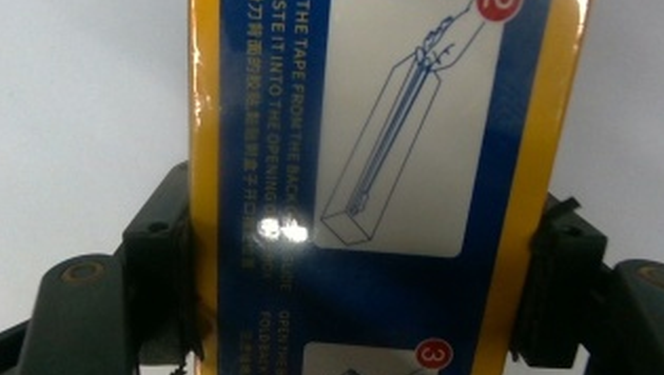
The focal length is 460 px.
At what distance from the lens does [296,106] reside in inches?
2.76

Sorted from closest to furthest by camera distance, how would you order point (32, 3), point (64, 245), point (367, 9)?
point (367, 9) < point (32, 3) < point (64, 245)

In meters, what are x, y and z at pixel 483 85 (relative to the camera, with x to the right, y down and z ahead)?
(0.022, -0.015, 0.070)

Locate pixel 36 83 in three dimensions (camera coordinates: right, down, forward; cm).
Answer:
(-7.9, -2.8, 11.5)

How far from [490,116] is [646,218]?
0.091 m

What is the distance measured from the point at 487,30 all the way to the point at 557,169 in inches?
2.93

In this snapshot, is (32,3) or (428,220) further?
(32,3)

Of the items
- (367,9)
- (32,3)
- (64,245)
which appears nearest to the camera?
(367,9)

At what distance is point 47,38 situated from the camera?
0.111 metres

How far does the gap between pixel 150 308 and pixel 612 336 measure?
0.070m

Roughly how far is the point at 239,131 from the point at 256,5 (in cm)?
1.9

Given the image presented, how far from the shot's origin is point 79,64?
0.372 feet

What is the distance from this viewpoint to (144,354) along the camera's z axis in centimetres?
7.6

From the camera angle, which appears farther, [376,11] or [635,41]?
[635,41]

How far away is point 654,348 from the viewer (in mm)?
58

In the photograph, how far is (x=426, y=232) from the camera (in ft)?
0.252

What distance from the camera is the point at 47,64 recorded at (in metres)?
0.113

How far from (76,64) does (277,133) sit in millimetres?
75

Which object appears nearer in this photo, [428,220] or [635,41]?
[428,220]

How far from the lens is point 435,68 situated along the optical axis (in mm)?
69

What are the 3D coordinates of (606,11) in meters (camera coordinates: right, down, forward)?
(0.066, -0.043, 0.114)

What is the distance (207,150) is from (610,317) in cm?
6.5

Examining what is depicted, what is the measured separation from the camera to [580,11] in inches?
2.61
